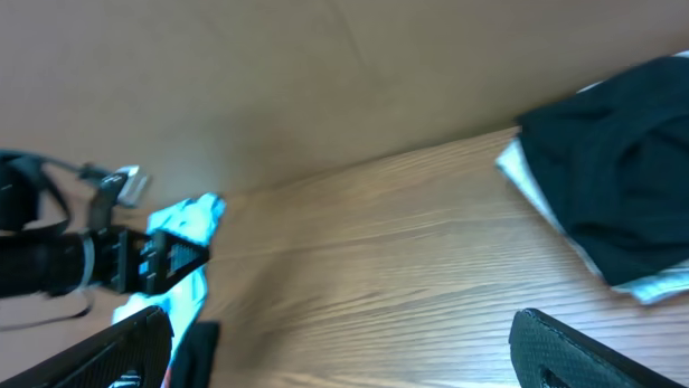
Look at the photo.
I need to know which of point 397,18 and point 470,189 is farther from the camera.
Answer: Point 470,189.
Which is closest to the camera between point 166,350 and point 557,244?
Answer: Point 166,350.
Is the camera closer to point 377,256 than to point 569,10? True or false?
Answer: False.
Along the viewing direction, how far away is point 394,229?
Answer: 23.8 inches.
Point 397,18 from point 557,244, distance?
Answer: 13.8 inches.
